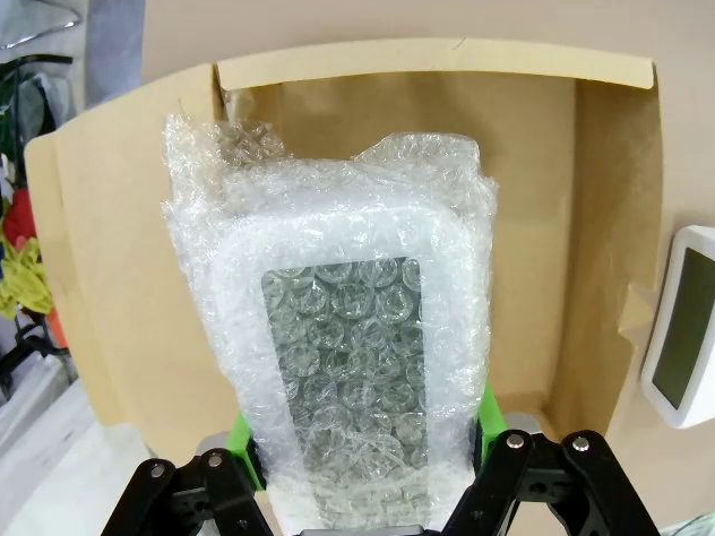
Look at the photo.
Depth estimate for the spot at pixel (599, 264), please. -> About 205 mm.
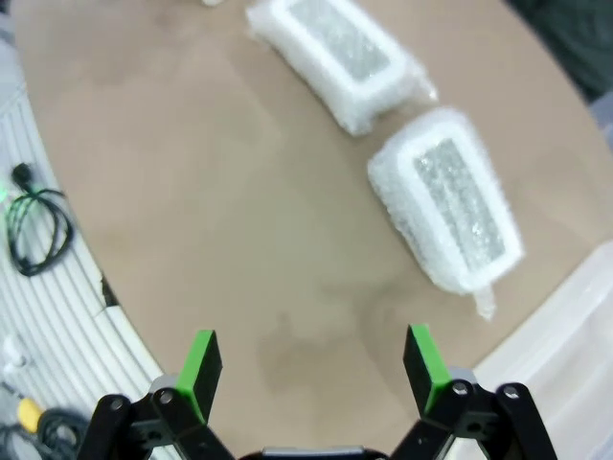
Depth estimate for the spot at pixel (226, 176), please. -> About 330 mm.
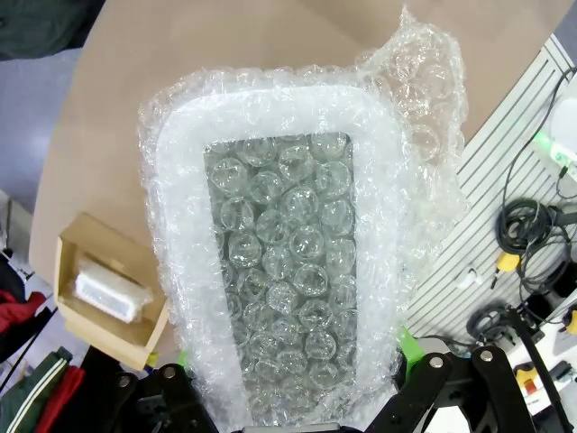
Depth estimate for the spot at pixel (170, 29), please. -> About 395 mm.
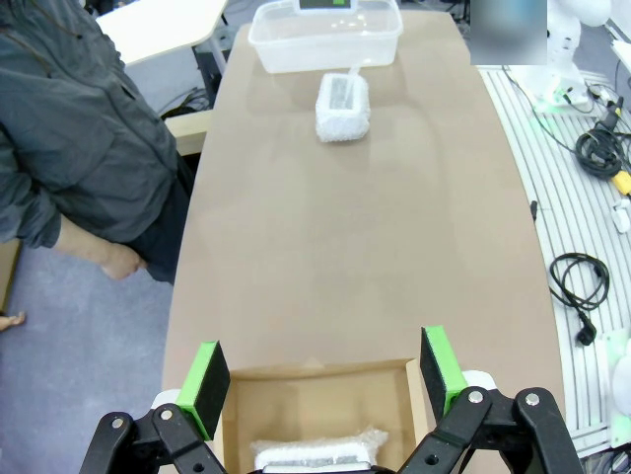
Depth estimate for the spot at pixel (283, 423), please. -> About 445 mm.
